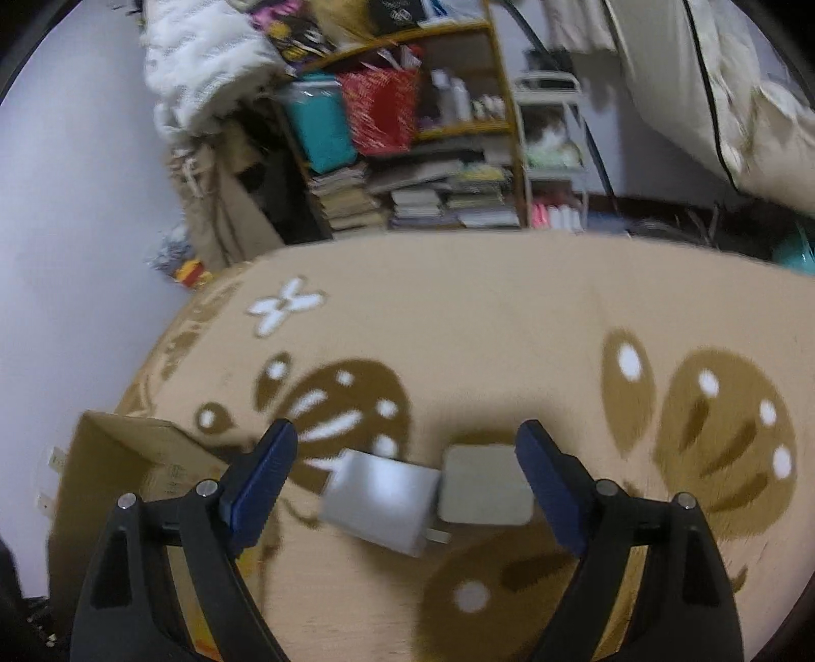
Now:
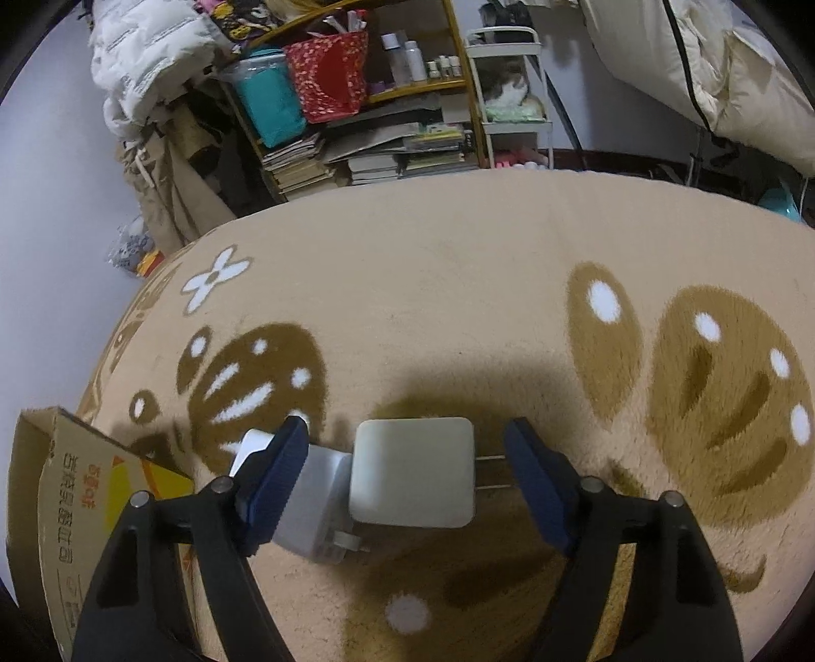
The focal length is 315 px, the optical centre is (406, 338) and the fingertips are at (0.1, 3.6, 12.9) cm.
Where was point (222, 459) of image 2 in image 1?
[309, 473]
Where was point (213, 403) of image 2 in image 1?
[297, 423]
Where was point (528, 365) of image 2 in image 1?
[569, 410]
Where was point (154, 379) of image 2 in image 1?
[224, 393]
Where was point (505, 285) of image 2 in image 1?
[553, 344]
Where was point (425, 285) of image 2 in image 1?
[489, 338]
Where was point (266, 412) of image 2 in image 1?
[355, 435]
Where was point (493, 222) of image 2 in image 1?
[545, 287]
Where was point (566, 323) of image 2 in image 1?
[599, 378]
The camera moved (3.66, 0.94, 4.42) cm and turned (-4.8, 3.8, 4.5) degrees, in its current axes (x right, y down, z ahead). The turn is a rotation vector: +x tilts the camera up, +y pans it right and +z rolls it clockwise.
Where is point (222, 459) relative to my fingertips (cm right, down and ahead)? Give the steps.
In image 1: (309, 473)
Lens distortion: too large to triangulate
Estimated depth ≈ 16.0 cm
Right of the camera ≈ -11.3 cm
Down from the camera ≈ 7.5 cm
From the fingertips = (right, down, depth) - fingertips = (-11.3, 7.5, 16.0) - (0.1, 3.6, 12.9) = (-11.4, 3.9, 3.1) cm
Between the fingers? no
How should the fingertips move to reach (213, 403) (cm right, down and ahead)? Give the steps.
In image 1: (297, 423)
Lens distortion: too large to triangulate
Estimated depth ≈ 18.2 cm
Right of the camera ≈ -13.1 cm
Down from the camera ≈ 4.4 cm
From the fingertips = (right, down, depth) - fingertips = (-13.1, 4.4, 18.2) - (0.1, 3.6, 12.9) = (-13.2, 0.8, 5.3) cm
Between the fingers? no
